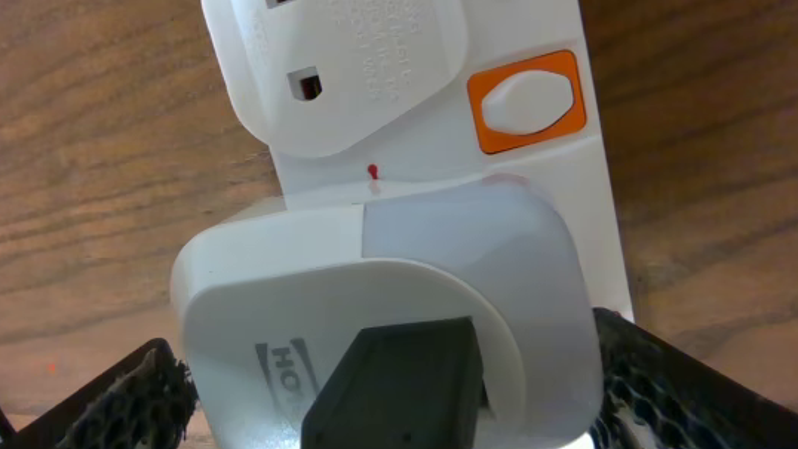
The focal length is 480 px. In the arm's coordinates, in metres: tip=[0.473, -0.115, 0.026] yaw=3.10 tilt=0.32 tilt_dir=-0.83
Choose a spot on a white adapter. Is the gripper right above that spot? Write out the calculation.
White adapter: pixel (401, 49)
Where the gripper would land: (391, 289)
Gap right in the picture ≈ 0.006 m
Gap up in the picture ≈ 0.061 m
Picture right, in the arm's axes = (cos(yaw), sin(yaw)) = (cos(3.10), sin(3.10)) = (-0.999, 0.042)
Picture up, in the arm's axes = (-sin(yaw), cos(yaw)) = (-0.042, -0.999)
Move = gap right × picture right + gap up × picture up = 0.006 × (-0.999, 0.042) + 0.061 × (-0.042, -0.999) = (-0.009, -0.061) m
Goal = tip + move = (0.473, -0.115) + (-0.009, -0.061) = (0.464, -0.176) m
Length of the move = √((-0.009)² + (-0.061)²) = 0.062 m
Lined up (within 0.02 m)? 0.062 ≥ 0.02, so no
